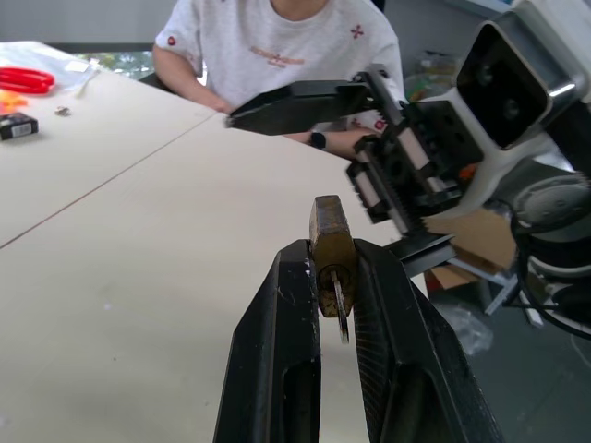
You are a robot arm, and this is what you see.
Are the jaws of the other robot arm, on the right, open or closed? Open
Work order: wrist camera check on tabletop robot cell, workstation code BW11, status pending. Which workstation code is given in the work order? BW11
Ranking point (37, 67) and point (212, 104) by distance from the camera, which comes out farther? point (212, 104)
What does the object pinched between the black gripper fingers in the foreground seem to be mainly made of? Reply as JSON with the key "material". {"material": "metal"}
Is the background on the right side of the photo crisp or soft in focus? The background on the right looks soft and somewhat blurry.
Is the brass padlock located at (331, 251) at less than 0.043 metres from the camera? no
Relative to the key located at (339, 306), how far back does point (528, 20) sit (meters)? 0.028 metres
